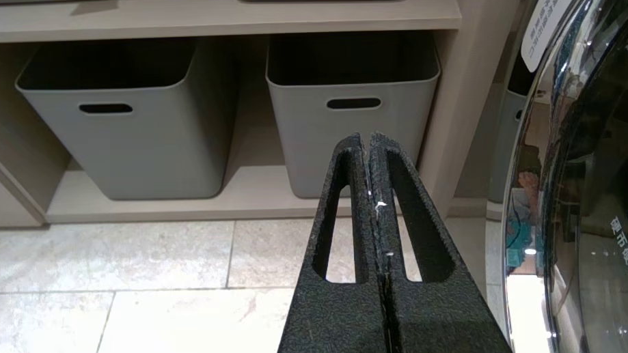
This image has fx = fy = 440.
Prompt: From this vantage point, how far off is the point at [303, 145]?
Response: It's roughly 732 millimetres from the lens.

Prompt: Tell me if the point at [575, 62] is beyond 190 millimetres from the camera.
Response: yes

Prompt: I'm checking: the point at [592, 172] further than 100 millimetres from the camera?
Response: yes

